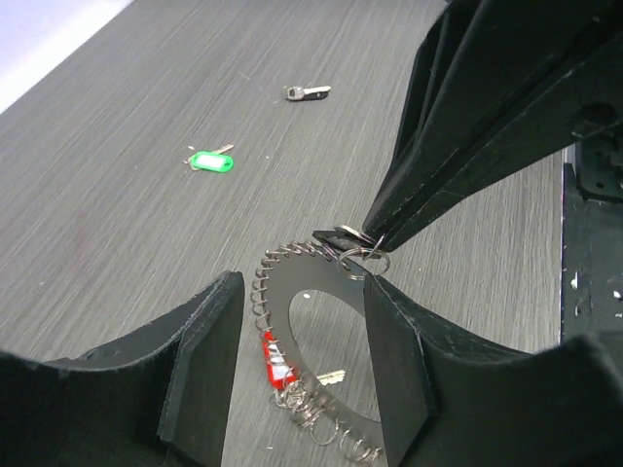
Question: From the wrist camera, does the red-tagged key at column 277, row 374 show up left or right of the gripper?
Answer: Left.

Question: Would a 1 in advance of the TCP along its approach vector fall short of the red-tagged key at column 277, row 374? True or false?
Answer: False.

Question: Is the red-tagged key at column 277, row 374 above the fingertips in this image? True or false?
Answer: False.

